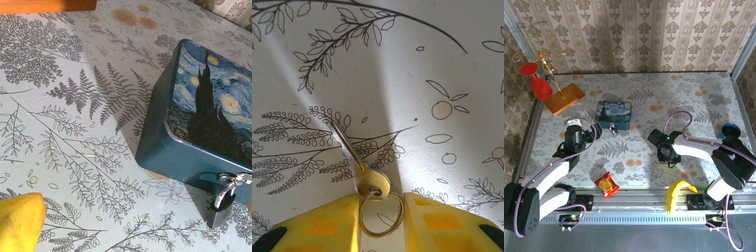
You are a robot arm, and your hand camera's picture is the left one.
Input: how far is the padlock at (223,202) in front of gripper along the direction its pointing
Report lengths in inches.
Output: 2.9
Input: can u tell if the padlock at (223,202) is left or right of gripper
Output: right
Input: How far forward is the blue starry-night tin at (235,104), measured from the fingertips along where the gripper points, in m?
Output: 0.115
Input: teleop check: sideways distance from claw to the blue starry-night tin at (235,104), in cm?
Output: right by 8.6
